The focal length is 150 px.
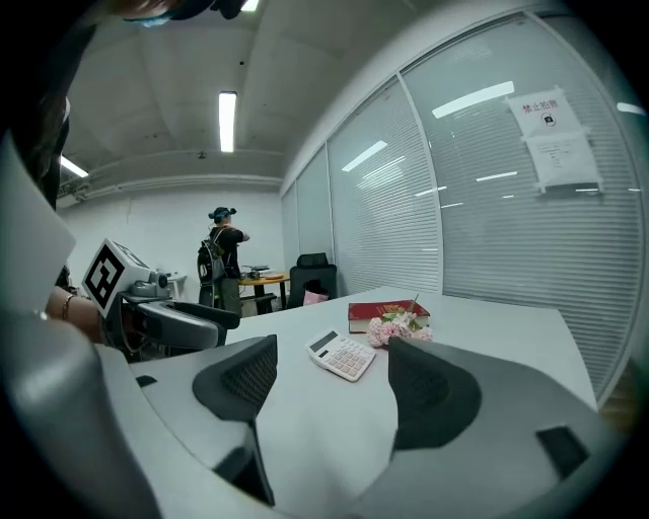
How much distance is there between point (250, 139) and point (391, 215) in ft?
11.348

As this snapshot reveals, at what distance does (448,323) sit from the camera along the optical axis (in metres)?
0.436

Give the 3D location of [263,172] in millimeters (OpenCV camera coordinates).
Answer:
(-1545, -2154, 3193)

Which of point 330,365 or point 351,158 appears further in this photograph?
point 351,158

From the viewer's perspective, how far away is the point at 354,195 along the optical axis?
1332mm

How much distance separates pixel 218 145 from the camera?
2322 mm

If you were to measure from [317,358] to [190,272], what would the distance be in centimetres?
386.1

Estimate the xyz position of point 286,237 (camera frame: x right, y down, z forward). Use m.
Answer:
(-0.936, -0.572, 3.368)

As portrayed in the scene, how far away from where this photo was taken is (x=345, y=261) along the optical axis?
5.094 ft

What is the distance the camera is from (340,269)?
1.648 m

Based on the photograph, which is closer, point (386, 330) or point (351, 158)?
point (386, 330)

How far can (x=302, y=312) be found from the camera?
697mm

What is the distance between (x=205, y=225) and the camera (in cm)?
287.3

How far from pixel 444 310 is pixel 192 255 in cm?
415.3

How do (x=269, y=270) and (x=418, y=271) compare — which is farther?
(x=269, y=270)

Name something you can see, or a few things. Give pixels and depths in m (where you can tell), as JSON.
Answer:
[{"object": "flowers", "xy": [401, 329], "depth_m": 0.342}, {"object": "calculator", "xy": [344, 356], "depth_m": 0.339}, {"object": "standing person", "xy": [224, 254]}]

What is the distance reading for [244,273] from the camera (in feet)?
5.784

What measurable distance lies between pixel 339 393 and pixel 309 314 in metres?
0.431
